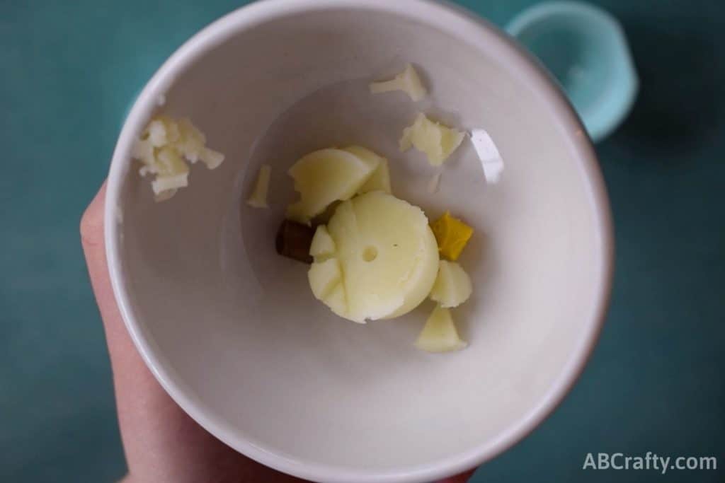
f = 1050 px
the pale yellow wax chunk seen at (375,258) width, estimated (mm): 34
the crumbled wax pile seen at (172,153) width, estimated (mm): 18
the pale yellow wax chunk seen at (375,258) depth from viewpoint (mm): 275
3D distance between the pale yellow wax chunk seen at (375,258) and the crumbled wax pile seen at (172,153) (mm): 60
